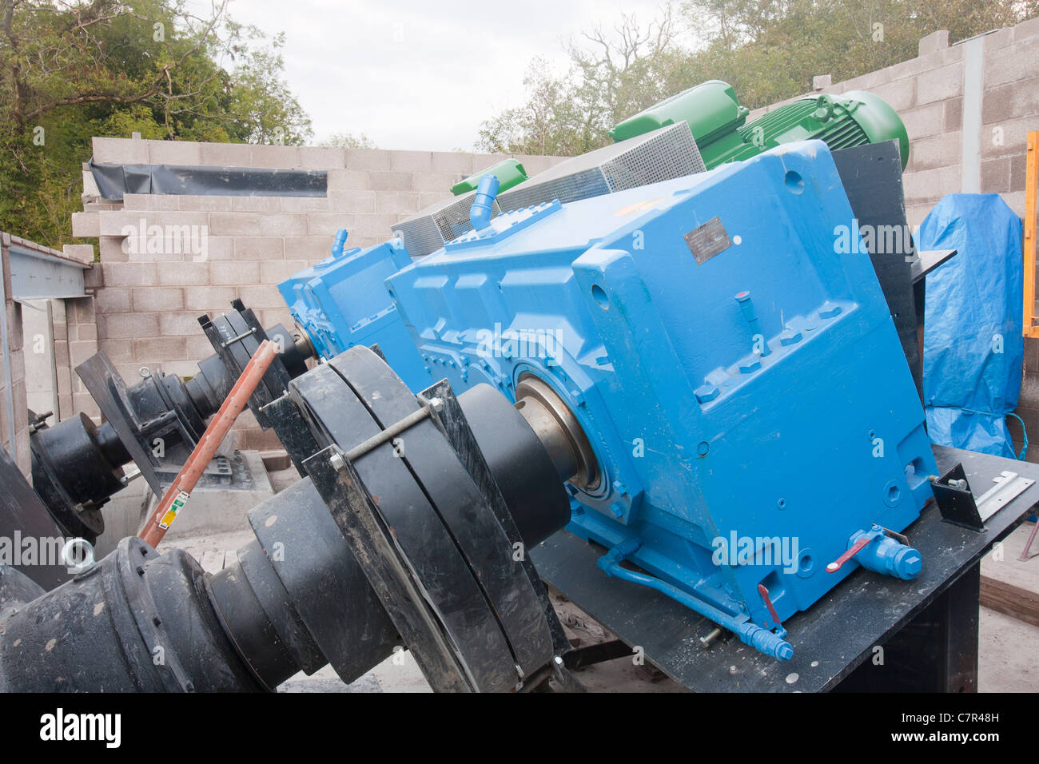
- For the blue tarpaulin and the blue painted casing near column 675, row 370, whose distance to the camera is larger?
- the blue tarpaulin
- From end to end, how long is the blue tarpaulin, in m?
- 1.3 m
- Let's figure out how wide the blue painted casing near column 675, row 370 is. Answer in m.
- 1.6 m
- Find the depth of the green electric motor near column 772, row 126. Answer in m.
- 3.4 m
